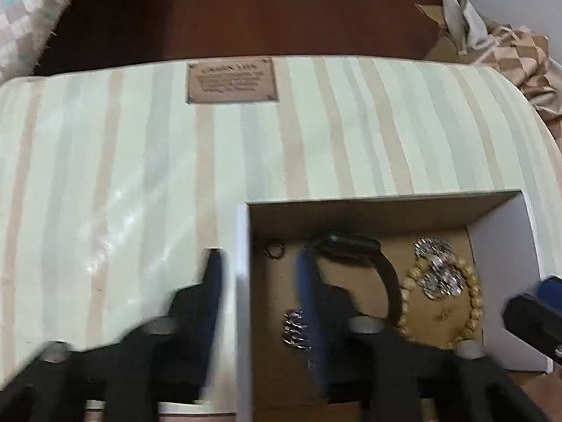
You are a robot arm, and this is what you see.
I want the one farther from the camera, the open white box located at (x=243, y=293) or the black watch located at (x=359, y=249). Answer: the black watch
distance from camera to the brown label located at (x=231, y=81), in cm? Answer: 29.0 cm
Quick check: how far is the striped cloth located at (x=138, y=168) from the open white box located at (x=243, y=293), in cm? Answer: 14.3 cm
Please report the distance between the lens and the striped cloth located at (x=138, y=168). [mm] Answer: 254 mm
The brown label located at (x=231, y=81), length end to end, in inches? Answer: 3.0 in
